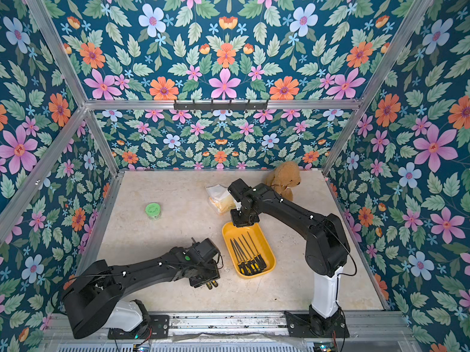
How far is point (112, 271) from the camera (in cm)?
46.3
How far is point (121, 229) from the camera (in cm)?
100.5
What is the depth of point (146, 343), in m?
0.726
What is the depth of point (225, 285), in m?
0.847
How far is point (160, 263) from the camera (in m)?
0.549
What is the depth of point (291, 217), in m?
0.571
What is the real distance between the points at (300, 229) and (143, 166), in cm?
95.3
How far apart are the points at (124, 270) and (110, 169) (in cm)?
88.8
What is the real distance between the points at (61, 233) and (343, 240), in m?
0.949
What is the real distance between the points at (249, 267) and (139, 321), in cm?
44.4
